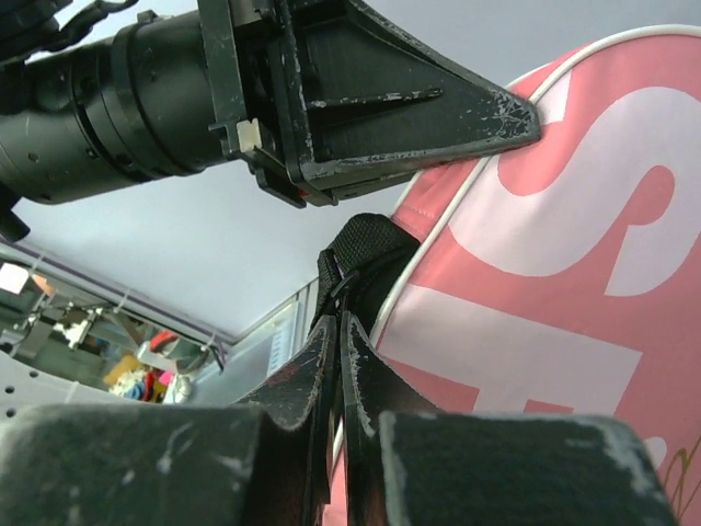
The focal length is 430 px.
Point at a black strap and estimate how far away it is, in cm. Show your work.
Location: (368, 254)
Opposite edges: (320, 255), (387, 293)
Span in pixels = sqrt((387 - 320)**2 + (293 - 255)**2) = 77 px
Actual span ~ 2.9 cm
Depth = focal length * actual span / span in pixels = 430 * 2.9 / 77 = 16.2 cm
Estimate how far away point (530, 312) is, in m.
0.149
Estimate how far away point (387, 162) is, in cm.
14.2
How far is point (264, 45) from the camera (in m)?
0.139
